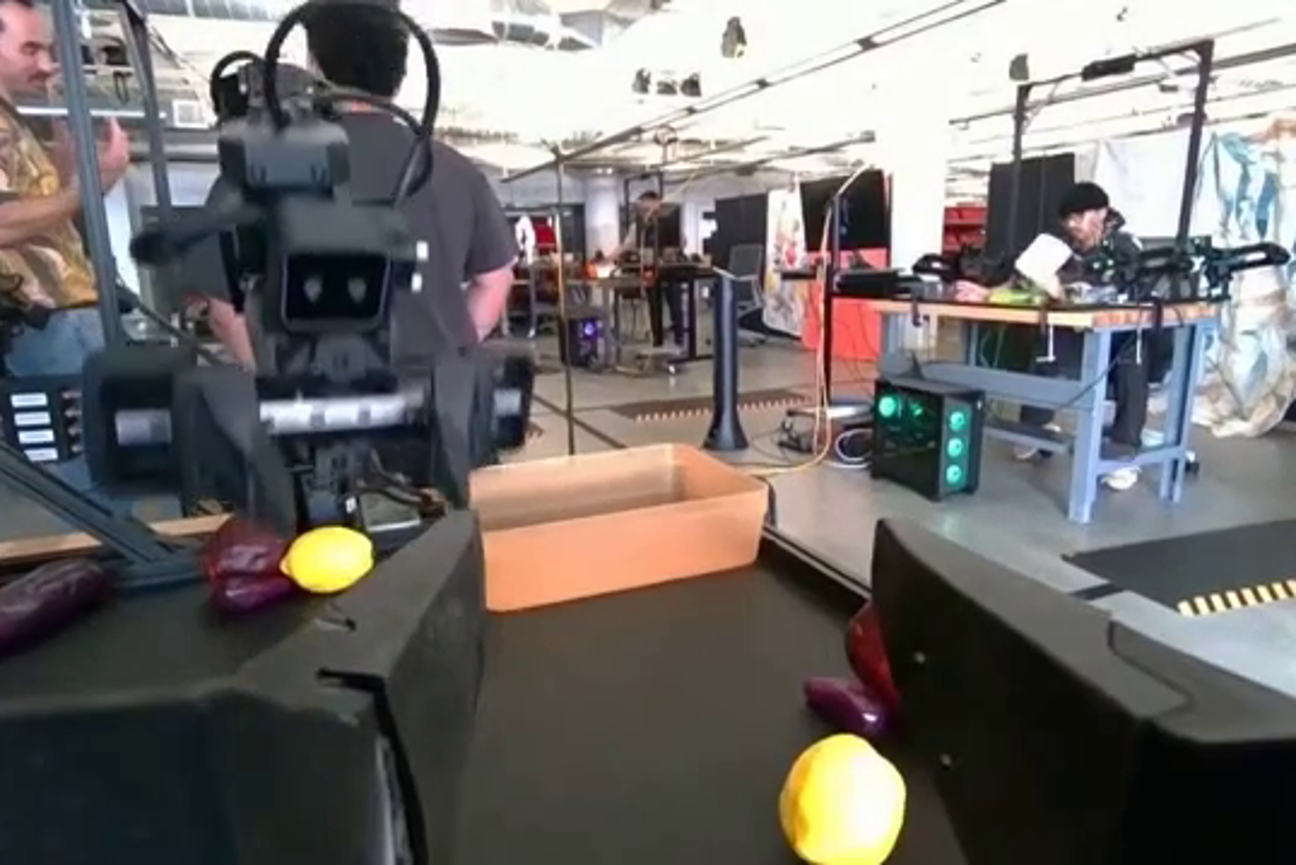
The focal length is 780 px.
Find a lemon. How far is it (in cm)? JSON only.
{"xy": [844, 791], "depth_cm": 33.3}
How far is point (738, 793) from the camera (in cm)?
38.8
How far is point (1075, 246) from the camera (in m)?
3.217
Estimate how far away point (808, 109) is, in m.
5.008
